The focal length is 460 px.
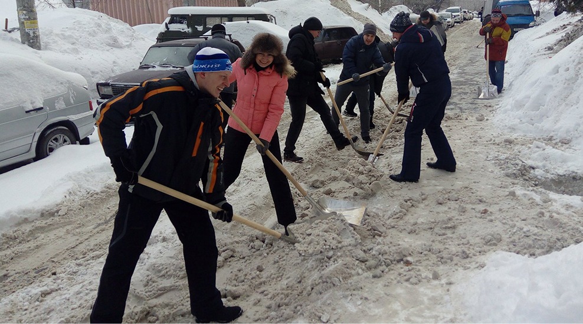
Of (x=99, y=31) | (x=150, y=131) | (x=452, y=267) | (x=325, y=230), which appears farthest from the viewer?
(x=99, y=31)

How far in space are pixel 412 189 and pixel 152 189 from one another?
3.05m

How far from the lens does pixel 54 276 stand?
3.72m

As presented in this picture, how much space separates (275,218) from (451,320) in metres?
2.29

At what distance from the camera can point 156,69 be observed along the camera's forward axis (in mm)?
9008

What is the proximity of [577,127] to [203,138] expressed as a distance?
202 inches

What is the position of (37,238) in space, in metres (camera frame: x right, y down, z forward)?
(-2.44, 0.74, 4.39)

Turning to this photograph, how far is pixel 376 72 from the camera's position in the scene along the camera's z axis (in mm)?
6836

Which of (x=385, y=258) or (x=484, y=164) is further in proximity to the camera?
(x=484, y=164)

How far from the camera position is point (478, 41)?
2369 cm

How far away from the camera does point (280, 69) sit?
4051 millimetres

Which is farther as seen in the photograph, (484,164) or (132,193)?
(484,164)

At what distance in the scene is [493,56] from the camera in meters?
9.36

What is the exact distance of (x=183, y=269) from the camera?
369 cm

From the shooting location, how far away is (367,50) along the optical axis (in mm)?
6891

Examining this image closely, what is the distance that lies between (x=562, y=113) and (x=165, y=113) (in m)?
5.71

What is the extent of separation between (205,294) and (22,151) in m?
4.25

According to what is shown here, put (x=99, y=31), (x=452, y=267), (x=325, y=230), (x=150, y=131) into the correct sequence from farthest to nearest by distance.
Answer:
(x=99, y=31), (x=325, y=230), (x=452, y=267), (x=150, y=131)

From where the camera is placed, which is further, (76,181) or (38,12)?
(38,12)

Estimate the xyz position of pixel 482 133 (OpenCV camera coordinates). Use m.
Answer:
(2.70, -0.41, 6.48)

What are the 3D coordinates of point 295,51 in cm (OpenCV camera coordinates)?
(5, -134, 554)

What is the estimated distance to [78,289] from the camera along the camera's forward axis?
11.4 ft

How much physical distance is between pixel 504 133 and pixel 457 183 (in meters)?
1.98
